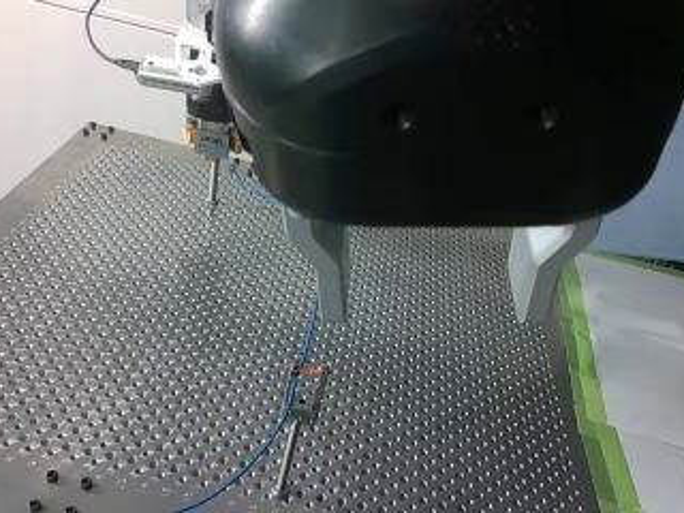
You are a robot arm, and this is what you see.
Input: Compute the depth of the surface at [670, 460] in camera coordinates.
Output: About 29.5 inches
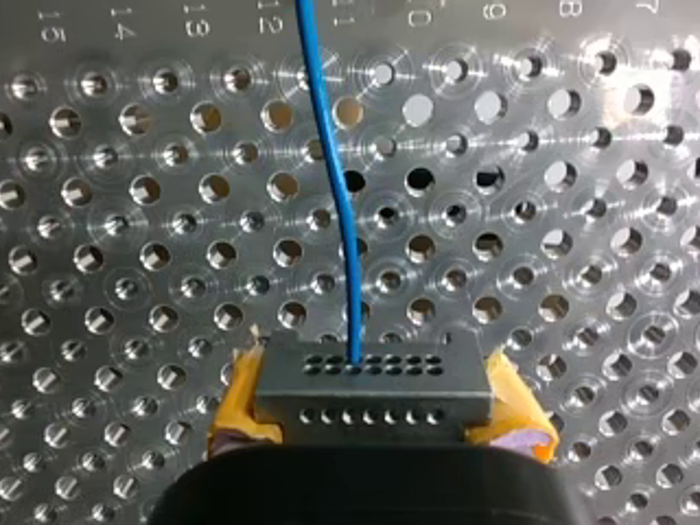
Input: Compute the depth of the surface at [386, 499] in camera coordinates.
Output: About 3.1 inches
